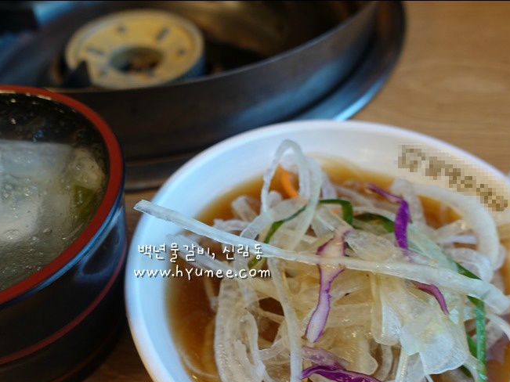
The gas burner cap vs point 501,203, which is nearer the lens?

point 501,203

For point 417,64 and point 1,143, whose distance to the camera is larger?

point 417,64

I want to know how far point 139,171 is from the camera. In m, please.

0.371

need distance point 417,64 to the gas burner cap @ 137,48
In m, please.

0.181

